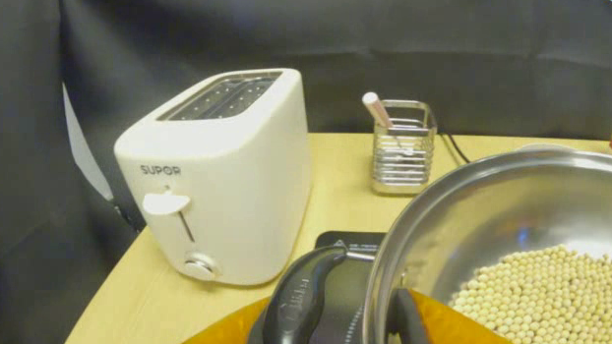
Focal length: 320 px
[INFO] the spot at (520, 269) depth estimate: 0.189 m
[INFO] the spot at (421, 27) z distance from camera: 0.452 m
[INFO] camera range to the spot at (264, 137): 0.241 m
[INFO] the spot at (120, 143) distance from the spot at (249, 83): 0.177 m
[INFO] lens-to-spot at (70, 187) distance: 0.519 m
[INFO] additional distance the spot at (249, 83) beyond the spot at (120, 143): 0.127 m
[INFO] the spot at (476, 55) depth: 0.462 m
